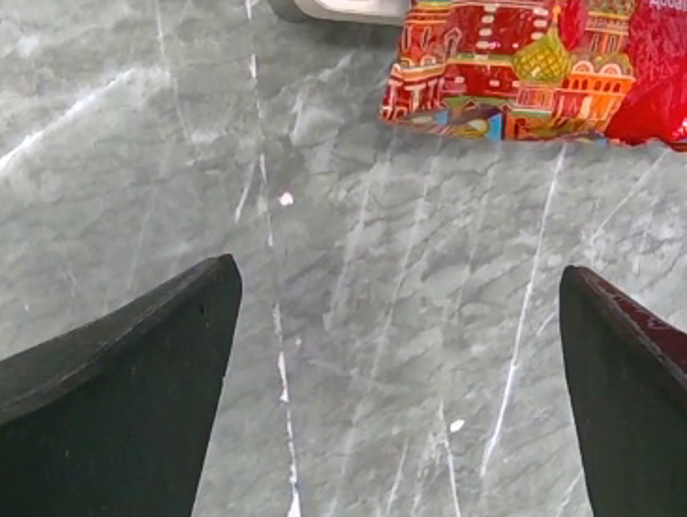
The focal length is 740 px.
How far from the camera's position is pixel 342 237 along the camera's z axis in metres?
0.328

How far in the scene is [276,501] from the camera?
0.331 meters

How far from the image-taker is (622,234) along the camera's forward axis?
39.9cm

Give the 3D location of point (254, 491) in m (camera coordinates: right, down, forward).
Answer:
(-0.037, 0.098, 0.326)

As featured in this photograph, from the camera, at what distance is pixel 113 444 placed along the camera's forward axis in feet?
0.324

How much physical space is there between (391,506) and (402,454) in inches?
0.98

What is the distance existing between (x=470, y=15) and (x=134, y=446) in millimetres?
172

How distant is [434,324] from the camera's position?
354mm

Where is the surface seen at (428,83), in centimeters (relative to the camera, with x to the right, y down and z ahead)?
(2.7, -5.6, 22.9)

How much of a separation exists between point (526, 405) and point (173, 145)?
0.725 feet

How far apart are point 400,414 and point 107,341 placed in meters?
0.262

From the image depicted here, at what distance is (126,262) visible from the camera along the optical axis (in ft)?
0.958

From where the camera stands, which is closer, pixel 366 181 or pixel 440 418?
pixel 366 181

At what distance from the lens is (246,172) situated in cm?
30.7

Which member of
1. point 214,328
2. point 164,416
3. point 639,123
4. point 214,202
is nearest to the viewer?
point 164,416

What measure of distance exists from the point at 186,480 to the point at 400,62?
0.480 ft

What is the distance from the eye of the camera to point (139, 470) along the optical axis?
10.8 centimetres

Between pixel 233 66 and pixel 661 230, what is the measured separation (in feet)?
0.866

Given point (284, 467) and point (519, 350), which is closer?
point (284, 467)

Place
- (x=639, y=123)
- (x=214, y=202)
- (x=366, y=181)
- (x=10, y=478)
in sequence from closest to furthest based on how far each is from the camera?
(x=10, y=478) < (x=639, y=123) < (x=214, y=202) < (x=366, y=181)

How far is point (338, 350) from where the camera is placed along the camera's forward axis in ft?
1.097

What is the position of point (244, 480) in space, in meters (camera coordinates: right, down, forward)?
(-0.040, 0.092, 0.323)

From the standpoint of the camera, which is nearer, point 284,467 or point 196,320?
point 196,320
